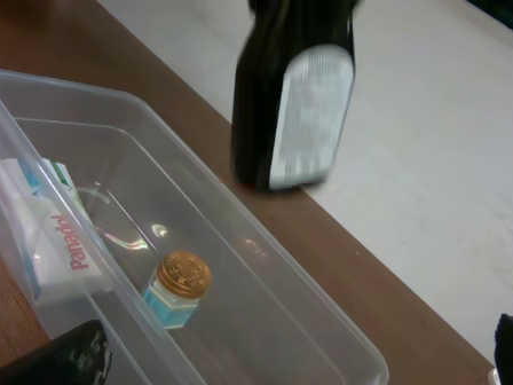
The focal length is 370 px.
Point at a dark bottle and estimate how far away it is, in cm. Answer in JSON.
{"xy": [296, 68], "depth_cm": 14.1}
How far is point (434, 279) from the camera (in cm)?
59.9
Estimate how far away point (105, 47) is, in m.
0.68
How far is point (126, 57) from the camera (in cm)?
69.3
